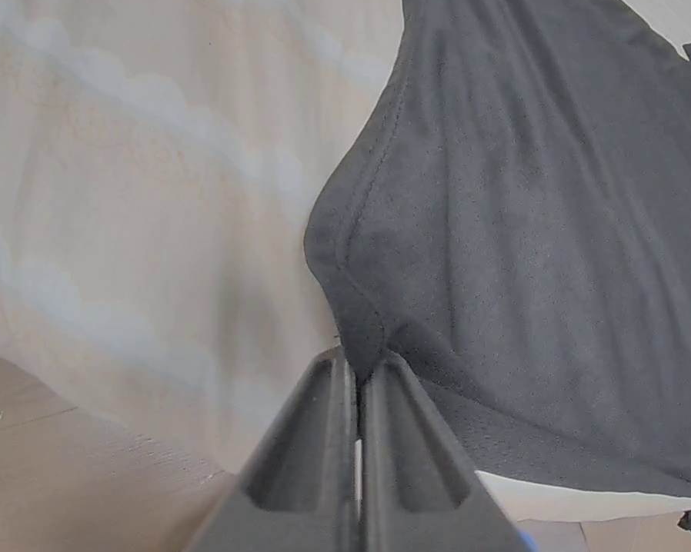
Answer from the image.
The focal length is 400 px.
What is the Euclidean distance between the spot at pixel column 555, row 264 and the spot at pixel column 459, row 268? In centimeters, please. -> 5.6
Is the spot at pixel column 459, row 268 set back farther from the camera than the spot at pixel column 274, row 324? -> Yes
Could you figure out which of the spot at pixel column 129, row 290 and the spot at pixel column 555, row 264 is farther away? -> spot at pixel column 555, row 264
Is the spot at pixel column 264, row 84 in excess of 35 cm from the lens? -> No
